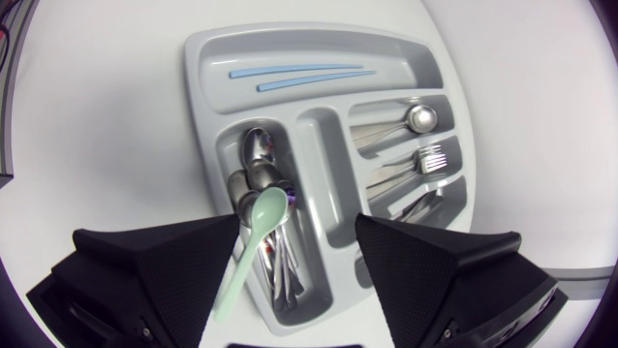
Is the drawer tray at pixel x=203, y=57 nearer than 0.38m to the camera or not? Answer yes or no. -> Yes
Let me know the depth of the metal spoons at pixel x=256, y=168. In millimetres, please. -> Approx. 187mm
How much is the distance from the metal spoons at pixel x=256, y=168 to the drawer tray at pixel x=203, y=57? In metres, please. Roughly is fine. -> Approx. 0.11m
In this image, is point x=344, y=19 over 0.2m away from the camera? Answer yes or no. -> Yes
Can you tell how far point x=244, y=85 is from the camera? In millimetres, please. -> Approx. 193mm
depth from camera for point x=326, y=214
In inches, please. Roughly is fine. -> Approx. 9in
